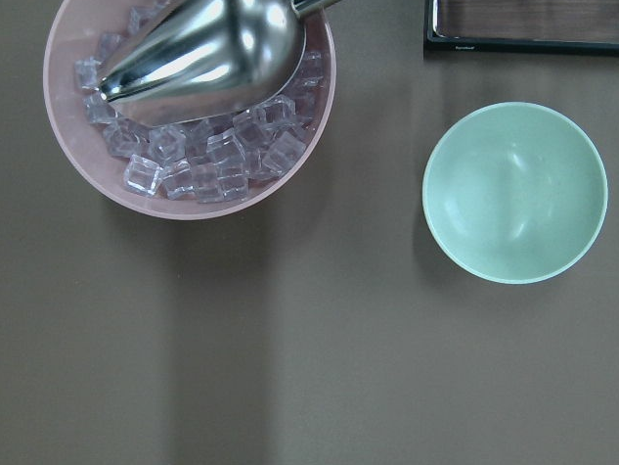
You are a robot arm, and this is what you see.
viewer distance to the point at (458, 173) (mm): 385
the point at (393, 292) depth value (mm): 394
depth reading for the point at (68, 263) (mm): 403
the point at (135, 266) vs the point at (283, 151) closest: point at (283, 151)
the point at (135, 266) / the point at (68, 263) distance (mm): 60
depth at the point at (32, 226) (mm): 405
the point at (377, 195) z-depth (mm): 396
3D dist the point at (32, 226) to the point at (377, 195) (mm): 309
